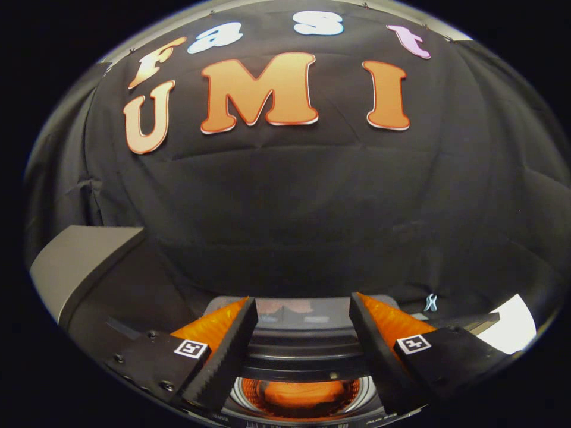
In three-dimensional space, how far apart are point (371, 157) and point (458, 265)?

about 930mm

